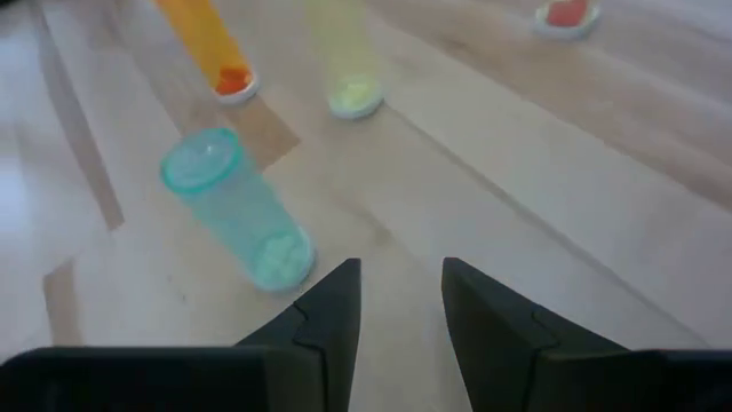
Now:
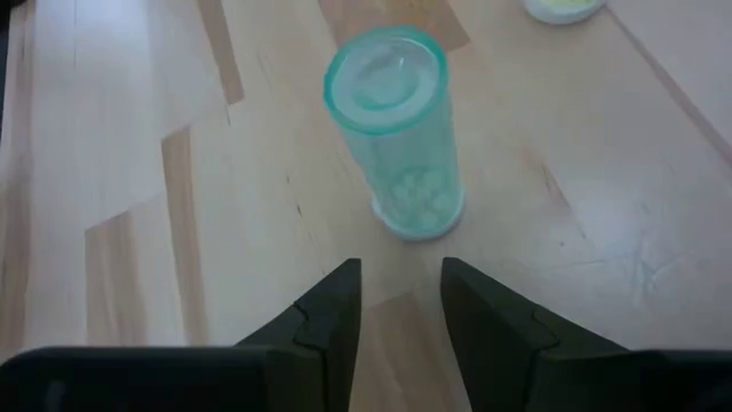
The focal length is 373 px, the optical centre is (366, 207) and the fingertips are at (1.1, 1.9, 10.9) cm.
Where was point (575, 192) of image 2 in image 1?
[395, 225]
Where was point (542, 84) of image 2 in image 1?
[355, 158]
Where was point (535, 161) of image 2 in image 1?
[361, 210]
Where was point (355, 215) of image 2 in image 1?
[233, 288]
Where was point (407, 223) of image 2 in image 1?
[271, 276]
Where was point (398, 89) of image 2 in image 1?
[210, 163]
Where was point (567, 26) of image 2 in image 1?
[363, 119]
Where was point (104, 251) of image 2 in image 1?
out of view
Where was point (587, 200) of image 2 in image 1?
[407, 229]
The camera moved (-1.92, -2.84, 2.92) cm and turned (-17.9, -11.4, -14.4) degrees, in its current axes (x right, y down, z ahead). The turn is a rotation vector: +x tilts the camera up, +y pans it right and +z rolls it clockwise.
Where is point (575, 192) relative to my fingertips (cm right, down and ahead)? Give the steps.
Same point in image 1: (395, 225)
Lens distortion: small
Corrected for the turn = (395, 225) rotated by (17.9, 11.4, 14.4) degrees = (483, 123)
Disparity in x = 483 - 575 = -92 px
Pixels from centre = 483 - 366 = 117 px
Depth = (focal length * move right - pixels from centre * move ahead) / disparity = (373 * (-1.92) - 117 * 2.92) / (-92) = (-716.16 - 341.64) / (-92) = -1057.8 / (-92) = 11.5 cm
Right of the camera = (x - centre x) * depth / focal length = (575 - 366) * 11.5 / 373 = 6.4 cm
Down from the camera = (y - centre y) * depth / focal length = (192 - 207) * 11.5 / 373 = -0.5 cm
From the fingertips = (right, down, depth) - fingertips = (6.4, -0.5, 11.5) - (1.1, 1.9, 10.9) = (5.3, -2.4, 0.6) cm
Between the fingers? no
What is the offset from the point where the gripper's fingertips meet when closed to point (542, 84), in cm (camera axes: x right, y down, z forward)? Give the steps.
Same point in image 1: (355, 158)
Lens distortion: small
Corrected for the turn = (355, 158) rotated by (17.9, 11.4, 14.4) degrees = (462, 37)
Disparity in x = 462 - 542 = -80 px
Pixels from centre = 462 - 366 = 96 px
Depth = (focal length * move right - pixels from centre * move ahead) / disparity = (373 * (-1.92) - 96 * 2.92) / (-80) = (-716.16 - 280.32) / (-80) = -996.48 / (-80) = 12.5 cm
Right of the camera = (x - centre x) * depth / focal length = (542 - 366) * 12.5 / 373 = 5.9 cm
Down from the camera = (y - centre y) * depth / focal length = (84 - 207) * 12.5 / 373 = -4.1 cm
From the fingertips = (right, down, depth) - fingertips = (5.9, -4.1, 12.5) - (1.1, 1.9, 10.9) = (4.8, -6.0, 1.6) cm
Between the fingers? no
